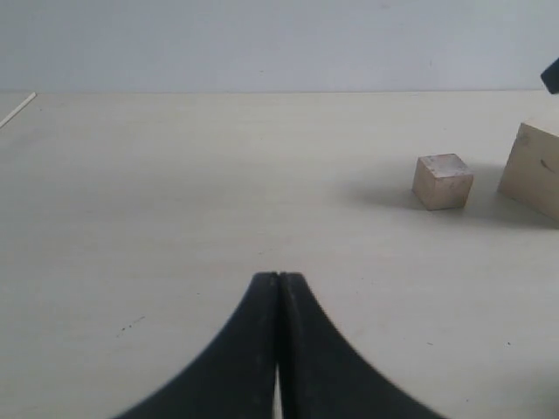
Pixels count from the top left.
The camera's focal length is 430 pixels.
<question>Where does the large pale wood cube at (530,175) sit laterally compared with the fingertips in meters? Digits only. Positive means right.</question>
<answer>0.240</answer>
<question>For the tiny pale wood cube at (443,179), what's the left/right correction for the gripper in meters? Digits only. Positive means right.</question>
<answer>0.154</answer>
<question>Along the tool's pointing axis, how far past the tip is the large pale wood cube at (530,175) in meters? Digits only.</question>
<answer>0.294</answer>
